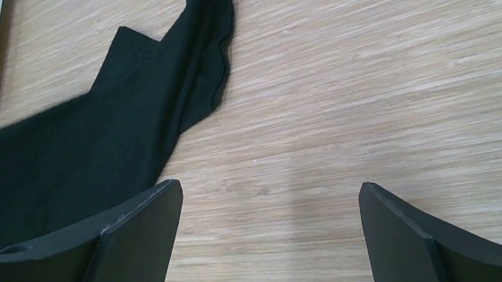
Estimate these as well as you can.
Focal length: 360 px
Operator: Forward distance along the tool axis, fingertips to the dark fabric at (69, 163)?
A. 10 inches
B. 6 inches
Robot: B
Operator: Do we move right or left to line up with the dark fabric?
A. right
B. left
Robot: B
